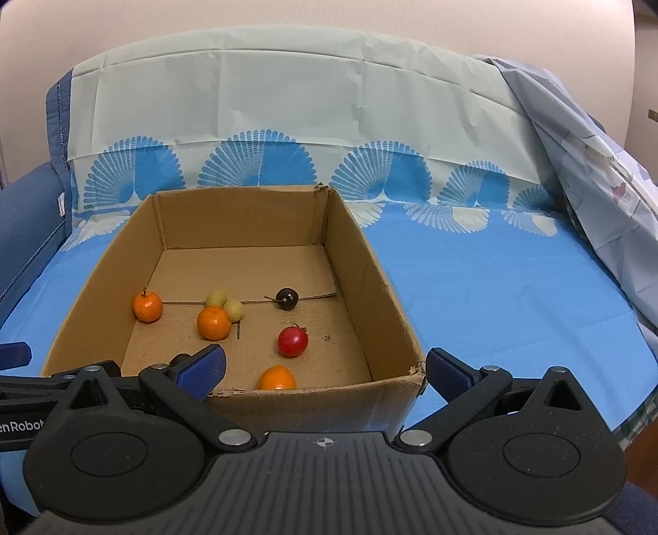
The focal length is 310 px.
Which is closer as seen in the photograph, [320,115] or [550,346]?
[550,346]

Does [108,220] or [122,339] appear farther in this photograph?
[108,220]

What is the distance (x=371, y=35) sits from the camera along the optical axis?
56.1 cm

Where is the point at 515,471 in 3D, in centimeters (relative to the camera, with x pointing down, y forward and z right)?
(3.6, 4.0, 3.5)

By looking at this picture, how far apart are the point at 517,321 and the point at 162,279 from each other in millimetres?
536

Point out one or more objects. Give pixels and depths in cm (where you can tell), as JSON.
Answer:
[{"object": "open cardboard box", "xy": [370, 263], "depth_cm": 28.6}, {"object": "red fruit", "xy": [292, 340], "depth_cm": 30.1}, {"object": "patterned cover", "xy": [288, 123], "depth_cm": 61.4}, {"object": "pale floral cloth", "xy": [596, 164]}]

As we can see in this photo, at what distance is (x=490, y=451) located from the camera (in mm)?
48

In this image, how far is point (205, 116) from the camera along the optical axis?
56.4 cm

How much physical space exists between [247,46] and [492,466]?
0.749 m

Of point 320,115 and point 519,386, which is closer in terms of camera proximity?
point 519,386

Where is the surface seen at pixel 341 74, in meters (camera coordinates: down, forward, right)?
(-0.458, 0.587, 0.035)

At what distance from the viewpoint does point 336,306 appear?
0.380 meters

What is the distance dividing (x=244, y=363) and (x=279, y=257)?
19.9 centimetres

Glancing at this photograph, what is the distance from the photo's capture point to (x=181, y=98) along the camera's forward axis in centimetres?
53.4

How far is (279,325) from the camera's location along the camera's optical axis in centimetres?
35.2

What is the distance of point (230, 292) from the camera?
15.35 inches

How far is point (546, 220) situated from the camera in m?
0.757

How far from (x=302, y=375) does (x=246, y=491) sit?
262 millimetres
